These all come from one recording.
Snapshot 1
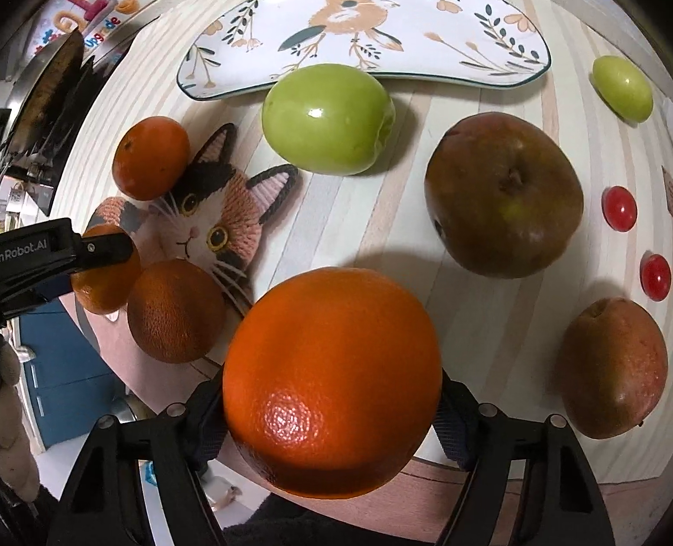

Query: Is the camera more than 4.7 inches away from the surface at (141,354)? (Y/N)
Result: Y
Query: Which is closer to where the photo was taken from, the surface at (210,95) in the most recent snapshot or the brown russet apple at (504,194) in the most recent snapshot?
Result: The brown russet apple at (504,194) in the most recent snapshot
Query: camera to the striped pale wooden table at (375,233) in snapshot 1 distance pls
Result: Roughly 4.6 inches
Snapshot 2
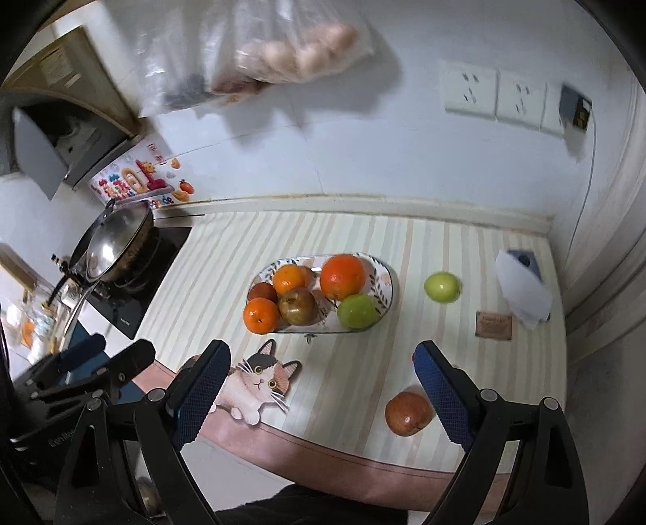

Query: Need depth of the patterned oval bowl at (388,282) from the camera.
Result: Roughly 16.5 inches
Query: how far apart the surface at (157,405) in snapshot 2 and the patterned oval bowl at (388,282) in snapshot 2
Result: Roughly 15.6 inches
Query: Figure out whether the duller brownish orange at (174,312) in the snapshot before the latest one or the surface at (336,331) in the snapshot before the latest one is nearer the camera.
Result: The surface at (336,331) in the snapshot before the latest one
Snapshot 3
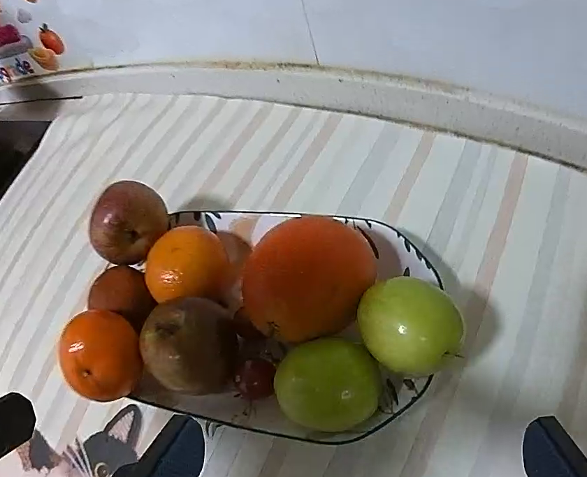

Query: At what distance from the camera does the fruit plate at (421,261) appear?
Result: Roughly 10.7 inches
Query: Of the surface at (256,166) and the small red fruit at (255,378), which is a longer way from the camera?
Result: The surface at (256,166)
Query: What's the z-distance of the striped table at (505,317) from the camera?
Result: Roughly 10.4 inches
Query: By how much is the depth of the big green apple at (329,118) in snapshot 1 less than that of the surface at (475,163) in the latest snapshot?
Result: 10.1 inches
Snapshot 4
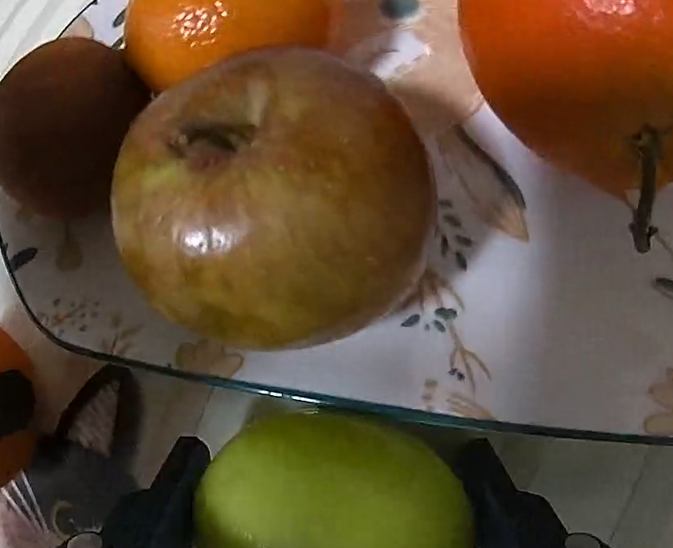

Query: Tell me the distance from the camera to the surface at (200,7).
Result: Roughly 4.2 inches
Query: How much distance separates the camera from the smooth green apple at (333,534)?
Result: Roughly 3.1 inches
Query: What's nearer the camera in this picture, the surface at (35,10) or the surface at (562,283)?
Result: The surface at (562,283)
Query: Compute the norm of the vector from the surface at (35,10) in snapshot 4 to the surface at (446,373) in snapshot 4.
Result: Roughly 11.2 inches
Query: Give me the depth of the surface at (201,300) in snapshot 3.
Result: Roughly 10.6 inches
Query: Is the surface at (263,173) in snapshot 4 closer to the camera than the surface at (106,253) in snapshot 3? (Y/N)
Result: Y
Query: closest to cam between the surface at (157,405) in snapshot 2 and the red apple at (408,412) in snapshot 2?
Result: The surface at (157,405) in snapshot 2
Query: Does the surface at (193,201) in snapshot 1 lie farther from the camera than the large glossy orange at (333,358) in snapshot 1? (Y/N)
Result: Y
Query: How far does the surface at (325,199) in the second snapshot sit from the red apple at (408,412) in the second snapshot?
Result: Roughly 18.1 inches
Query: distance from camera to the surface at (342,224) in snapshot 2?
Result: Roughly 21.8 inches
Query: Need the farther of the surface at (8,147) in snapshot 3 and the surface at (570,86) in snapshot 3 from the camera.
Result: The surface at (8,147) in snapshot 3
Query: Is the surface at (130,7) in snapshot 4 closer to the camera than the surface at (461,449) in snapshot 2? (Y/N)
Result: Y
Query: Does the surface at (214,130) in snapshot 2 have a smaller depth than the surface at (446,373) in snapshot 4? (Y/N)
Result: N
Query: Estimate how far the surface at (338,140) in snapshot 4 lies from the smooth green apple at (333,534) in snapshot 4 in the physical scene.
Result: Roughly 2.7 inches
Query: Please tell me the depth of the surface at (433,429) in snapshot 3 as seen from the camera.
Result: Roughly 9.4 inches
